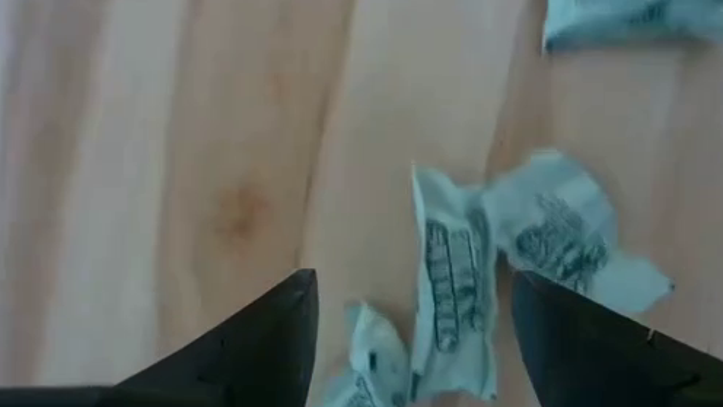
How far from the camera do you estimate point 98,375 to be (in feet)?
0.453

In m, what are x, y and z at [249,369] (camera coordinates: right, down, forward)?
(-0.015, 0.022, 0.064)

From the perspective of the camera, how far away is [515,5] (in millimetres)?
123

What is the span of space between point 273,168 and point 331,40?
37 mm

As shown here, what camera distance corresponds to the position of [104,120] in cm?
12.7

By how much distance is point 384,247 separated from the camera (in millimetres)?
132

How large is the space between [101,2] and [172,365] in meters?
0.103

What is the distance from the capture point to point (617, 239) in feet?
0.431

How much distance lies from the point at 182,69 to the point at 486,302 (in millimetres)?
102

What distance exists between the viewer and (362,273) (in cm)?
13.3

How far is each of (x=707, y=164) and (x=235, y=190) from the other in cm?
13.2

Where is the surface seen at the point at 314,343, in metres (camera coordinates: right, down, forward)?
(-0.010, 0.030, 0.099)

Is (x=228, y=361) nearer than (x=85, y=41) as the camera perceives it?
Yes

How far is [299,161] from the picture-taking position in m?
0.129

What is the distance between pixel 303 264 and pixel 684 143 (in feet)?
0.365

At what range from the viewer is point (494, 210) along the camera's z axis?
0.124m

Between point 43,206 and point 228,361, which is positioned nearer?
point 228,361

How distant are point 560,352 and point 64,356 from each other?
13.4cm

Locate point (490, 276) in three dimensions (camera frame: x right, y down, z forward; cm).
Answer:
(3.5, 2.0, 12.6)

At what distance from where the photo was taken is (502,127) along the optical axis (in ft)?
0.418
